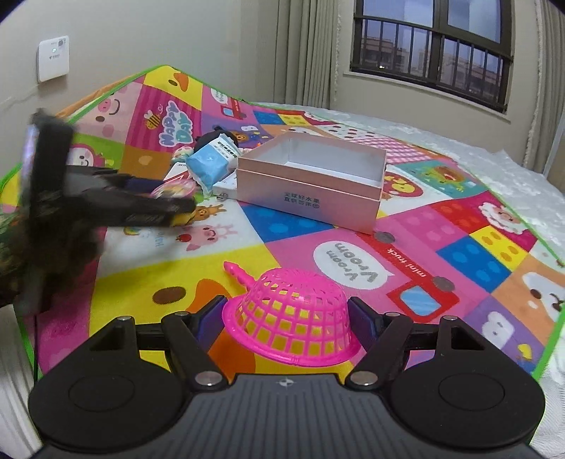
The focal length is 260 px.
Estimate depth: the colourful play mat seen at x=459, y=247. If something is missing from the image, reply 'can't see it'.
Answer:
Around 0.309 meters.
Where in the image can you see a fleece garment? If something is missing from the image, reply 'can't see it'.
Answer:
can't see it
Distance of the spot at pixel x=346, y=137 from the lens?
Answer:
Around 0.746 meters.
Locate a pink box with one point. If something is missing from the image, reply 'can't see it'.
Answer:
x=311, y=176
